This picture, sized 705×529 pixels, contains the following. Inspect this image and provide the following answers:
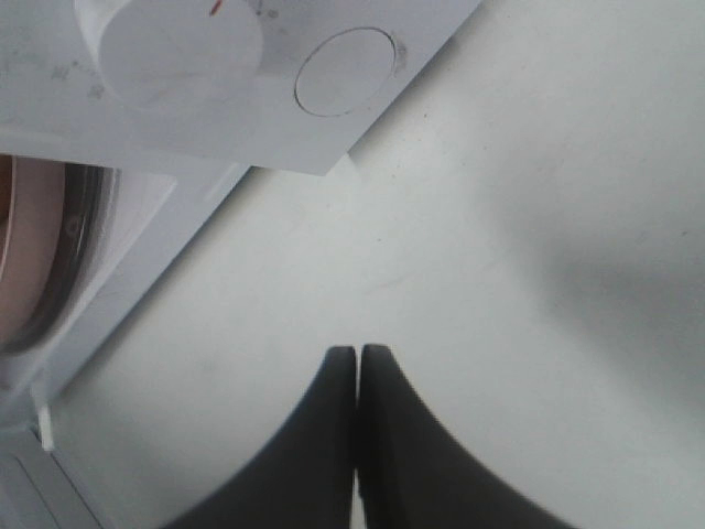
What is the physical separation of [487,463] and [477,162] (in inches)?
4.10

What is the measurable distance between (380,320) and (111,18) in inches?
5.77

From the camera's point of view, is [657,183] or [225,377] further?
[225,377]

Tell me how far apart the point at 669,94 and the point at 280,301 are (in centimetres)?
17.5

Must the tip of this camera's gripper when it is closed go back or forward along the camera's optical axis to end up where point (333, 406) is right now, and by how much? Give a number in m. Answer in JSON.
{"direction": "back", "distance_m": 0.030}

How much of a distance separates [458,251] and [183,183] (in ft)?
0.343

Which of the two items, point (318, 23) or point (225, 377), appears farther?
point (225, 377)

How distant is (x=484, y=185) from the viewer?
0.640 feet

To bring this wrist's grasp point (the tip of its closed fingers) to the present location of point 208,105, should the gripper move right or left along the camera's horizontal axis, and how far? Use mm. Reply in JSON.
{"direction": "left", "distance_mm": 43}

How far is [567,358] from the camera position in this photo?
17.3cm

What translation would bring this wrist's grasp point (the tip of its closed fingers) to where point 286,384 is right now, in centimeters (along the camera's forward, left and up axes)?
(13.3, 3.0, -3.3)

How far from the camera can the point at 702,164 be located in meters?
0.153

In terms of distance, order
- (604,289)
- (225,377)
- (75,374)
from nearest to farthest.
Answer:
(604,289) < (225,377) < (75,374)

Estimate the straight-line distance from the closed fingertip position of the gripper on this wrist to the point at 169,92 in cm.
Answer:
8.0

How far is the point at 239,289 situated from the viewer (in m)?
0.281

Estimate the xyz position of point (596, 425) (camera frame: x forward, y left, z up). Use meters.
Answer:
(0.167, -0.073, -0.055)

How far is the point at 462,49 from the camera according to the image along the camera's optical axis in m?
0.204

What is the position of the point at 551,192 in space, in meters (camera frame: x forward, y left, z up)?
(0.179, -0.064, 0.017)

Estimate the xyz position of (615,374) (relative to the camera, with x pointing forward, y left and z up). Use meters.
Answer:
(0.164, -0.078, -0.039)

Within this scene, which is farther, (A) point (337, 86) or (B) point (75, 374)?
(B) point (75, 374)

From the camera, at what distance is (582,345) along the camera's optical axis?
17.1cm

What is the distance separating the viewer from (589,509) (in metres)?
0.167

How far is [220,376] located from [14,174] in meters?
0.137

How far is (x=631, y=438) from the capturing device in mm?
161

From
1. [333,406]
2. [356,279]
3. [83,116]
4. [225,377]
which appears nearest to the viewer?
[333,406]

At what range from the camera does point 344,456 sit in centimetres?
7.8

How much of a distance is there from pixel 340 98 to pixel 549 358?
4.30 inches
